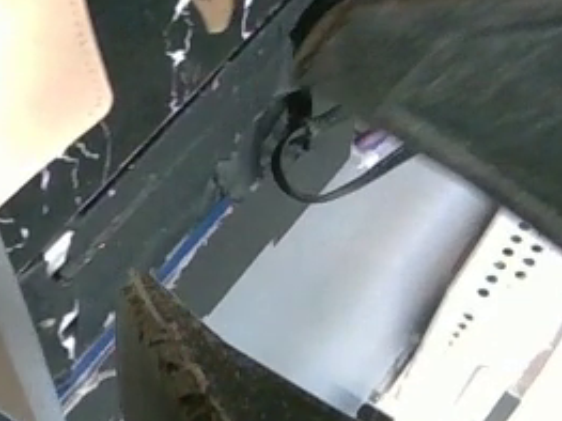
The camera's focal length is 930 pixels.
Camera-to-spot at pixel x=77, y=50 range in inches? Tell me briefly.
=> The depth of the spot at pixel x=77, y=50 is 8.2 inches.
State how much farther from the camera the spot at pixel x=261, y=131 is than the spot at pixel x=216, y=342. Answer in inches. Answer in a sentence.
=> Measured from the camera, the spot at pixel x=261, y=131 sits behind the spot at pixel x=216, y=342 by 9.7 inches.
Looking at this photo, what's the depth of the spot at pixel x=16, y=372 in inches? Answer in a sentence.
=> The spot at pixel x=16, y=372 lies at roughly 5.1 inches from the camera.
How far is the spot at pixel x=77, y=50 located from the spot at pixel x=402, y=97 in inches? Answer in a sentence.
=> The actual distance between the spot at pixel x=77, y=50 and the spot at pixel x=402, y=97 is close to 4.2 inches.
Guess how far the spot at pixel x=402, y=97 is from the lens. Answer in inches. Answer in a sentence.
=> The distance from the camera to the spot at pixel x=402, y=97 is 4.8 inches.
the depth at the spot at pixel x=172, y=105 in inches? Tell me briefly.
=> The depth of the spot at pixel x=172, y=105 is 11.2 inches.
